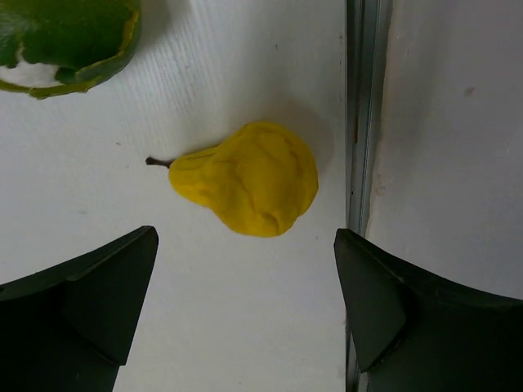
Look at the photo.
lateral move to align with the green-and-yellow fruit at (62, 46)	Left by 7.1 cm
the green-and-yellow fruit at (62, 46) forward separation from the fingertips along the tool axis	4.3 cm
